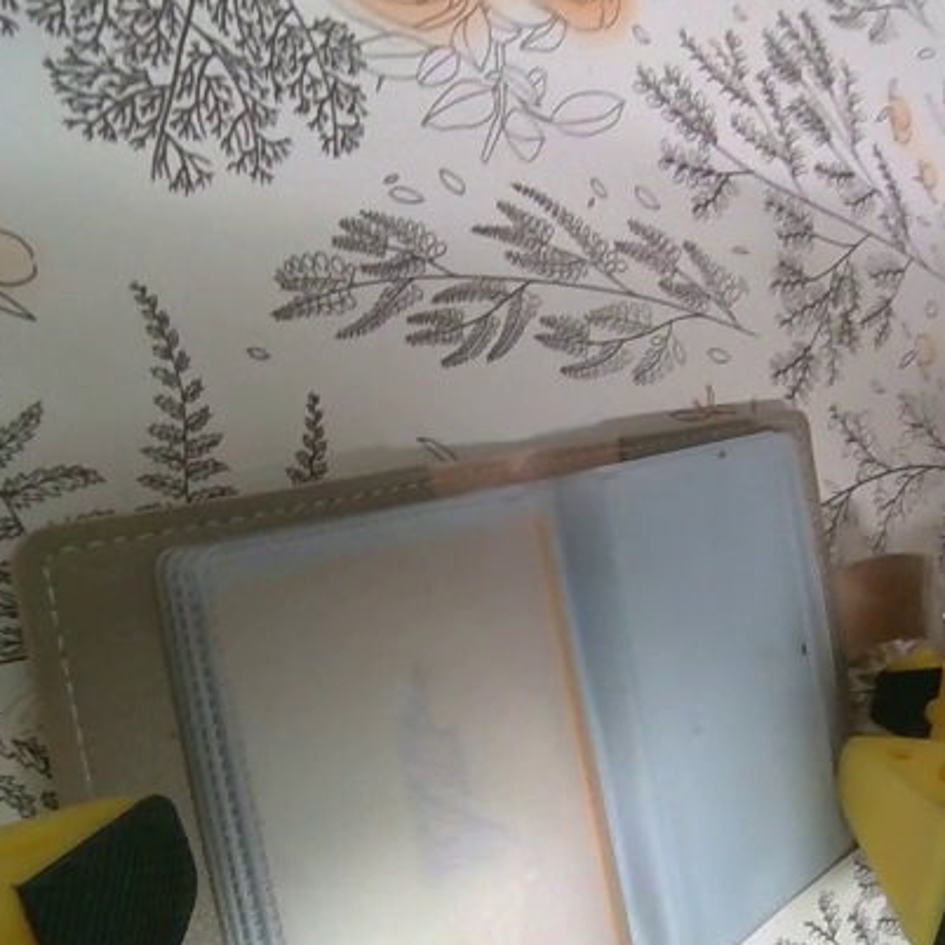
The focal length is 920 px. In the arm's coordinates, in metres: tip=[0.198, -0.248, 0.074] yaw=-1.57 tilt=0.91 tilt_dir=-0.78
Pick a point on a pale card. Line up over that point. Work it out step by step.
Pale card: at (405, 736)
Spot straight below the gripper: (380, 778)
Offset right in the image ≈ 0.004 m
Offset up in the image ≈ 0.005 m
Image right, in the arm's axes = (cos(yaw), sin(yaw)) = (cos(-1.57), sin(-1.57)) = (0.001, -1.000)
Image up, in the arm's axes = (-sin(yaw), cos(yaw)) = (1.000, 0.001)
Move = offset right × image right + offset up × image up = 0.004 × (0.001, -1.000) + 0.005 × (1.000, 0.001) = (0.005, -0.004) m
Target = tip + move = (0.198, -0.248) + (0.005, -0.004) = (0.203, -0.252) m
Length of the move = √(0.005² + (-0.004)²) = 0.006 m
Lined up before the move (within 0.02 m)? 0.006 < 0.02, so yes
